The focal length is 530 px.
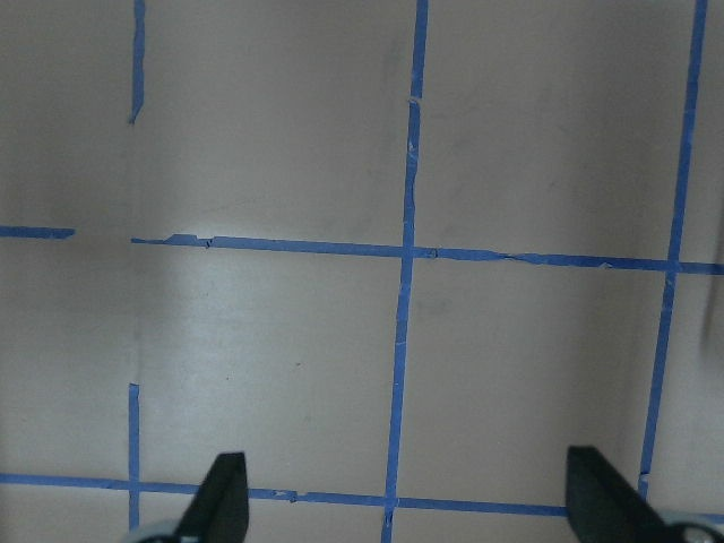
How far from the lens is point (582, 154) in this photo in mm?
463

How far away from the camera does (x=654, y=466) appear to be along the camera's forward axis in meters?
0.496

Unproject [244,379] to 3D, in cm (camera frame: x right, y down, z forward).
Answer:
(-11.1, 10.1, 49.1)

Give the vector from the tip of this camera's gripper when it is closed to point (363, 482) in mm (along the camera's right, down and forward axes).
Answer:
(-12, 143, 341)

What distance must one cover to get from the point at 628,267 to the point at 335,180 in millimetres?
275

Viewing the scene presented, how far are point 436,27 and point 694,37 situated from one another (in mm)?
223

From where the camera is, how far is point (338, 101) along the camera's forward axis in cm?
46.0

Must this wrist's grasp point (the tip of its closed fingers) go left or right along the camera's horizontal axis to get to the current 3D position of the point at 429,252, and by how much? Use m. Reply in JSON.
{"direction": "right", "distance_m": 0.047}

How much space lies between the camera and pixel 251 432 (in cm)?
49.7

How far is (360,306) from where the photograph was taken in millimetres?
482

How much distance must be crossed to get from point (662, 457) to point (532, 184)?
0.939 ft

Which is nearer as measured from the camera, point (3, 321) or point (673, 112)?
point (673, 112)

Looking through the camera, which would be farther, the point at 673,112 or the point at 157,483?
the point at 157,483

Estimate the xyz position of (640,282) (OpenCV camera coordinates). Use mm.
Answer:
(250, 10, 475)

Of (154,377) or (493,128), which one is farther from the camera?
(154,377)

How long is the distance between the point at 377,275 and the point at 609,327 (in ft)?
0.712

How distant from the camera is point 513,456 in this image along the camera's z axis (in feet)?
1.628

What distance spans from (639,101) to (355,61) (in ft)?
0.818

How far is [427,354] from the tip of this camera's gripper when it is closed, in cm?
33.0

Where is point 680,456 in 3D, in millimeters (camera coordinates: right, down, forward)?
(298, 174, 494)

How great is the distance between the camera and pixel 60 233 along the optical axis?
0.477m

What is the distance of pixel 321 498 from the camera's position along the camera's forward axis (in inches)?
19.83

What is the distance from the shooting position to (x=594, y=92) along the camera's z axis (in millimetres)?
457

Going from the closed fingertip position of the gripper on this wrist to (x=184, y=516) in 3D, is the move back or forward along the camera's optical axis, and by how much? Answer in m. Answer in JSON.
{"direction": "back", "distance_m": 0.046}

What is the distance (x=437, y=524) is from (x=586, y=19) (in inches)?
18.81
